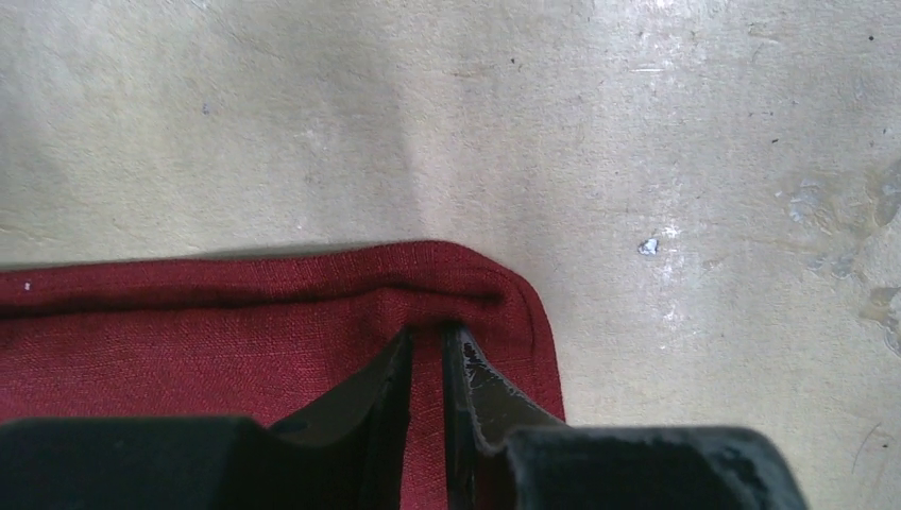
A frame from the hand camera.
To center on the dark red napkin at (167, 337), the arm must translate left.
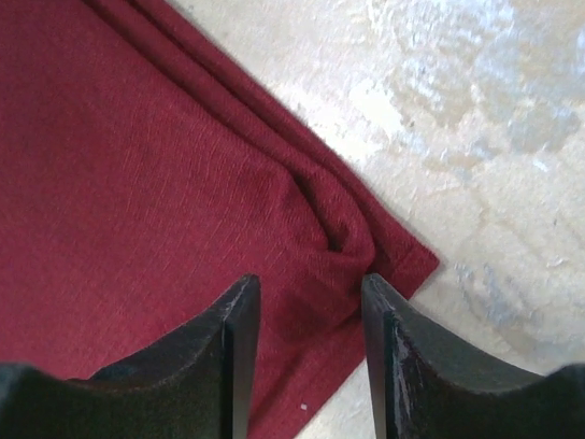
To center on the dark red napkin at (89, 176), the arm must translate left.
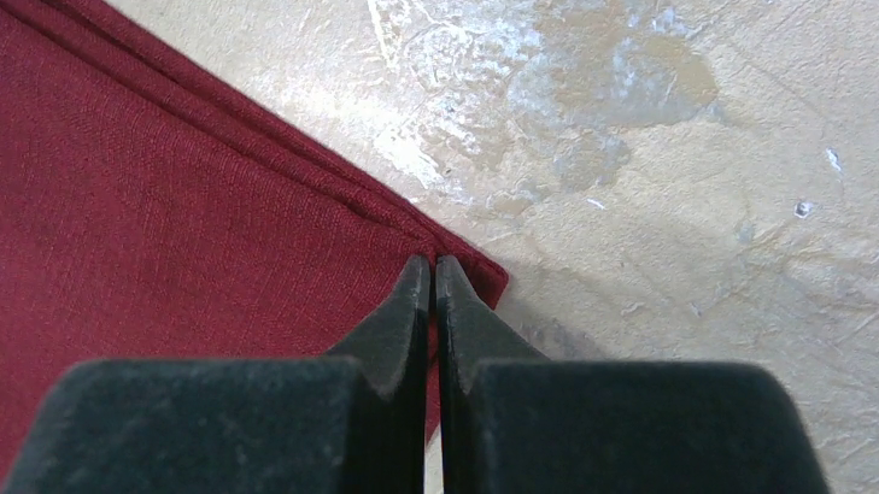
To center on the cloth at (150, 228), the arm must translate left.
